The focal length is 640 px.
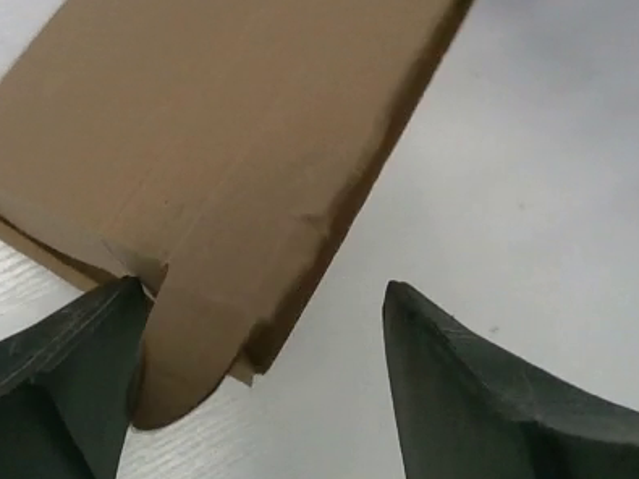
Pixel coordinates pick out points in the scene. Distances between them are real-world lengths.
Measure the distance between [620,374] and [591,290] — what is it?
0.05 metres

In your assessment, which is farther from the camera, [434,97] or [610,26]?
[610,26]

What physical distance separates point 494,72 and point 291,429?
0.652ft

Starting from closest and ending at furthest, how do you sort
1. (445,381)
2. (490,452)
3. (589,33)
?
(490,452) < (445,381) < (589,33)

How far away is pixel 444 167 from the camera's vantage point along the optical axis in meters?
0.31

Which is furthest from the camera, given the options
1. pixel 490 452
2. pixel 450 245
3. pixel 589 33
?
pixel 589 33

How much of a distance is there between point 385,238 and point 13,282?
0.16 m

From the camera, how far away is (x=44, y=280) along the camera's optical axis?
237 mm

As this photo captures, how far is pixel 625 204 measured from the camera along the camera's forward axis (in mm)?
345

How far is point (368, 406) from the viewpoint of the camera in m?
0.28

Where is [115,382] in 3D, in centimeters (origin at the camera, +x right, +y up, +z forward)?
(-4.2, -2.9, 12.8)

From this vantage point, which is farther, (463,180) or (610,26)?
(610,26)

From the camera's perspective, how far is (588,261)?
33.3cm

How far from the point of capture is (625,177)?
346mm

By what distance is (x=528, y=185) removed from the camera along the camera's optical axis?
323 mm

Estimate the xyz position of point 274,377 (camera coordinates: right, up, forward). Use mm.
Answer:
(-19, -58, 268)

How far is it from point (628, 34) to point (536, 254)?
0.14 metres

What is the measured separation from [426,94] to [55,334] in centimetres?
23.9

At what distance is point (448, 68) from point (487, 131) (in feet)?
0.12

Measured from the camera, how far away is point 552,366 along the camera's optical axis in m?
0.32

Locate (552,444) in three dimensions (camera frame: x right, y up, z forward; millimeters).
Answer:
(21, -19, 59)

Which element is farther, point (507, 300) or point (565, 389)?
point (507, 300)

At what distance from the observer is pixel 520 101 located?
32.5cm
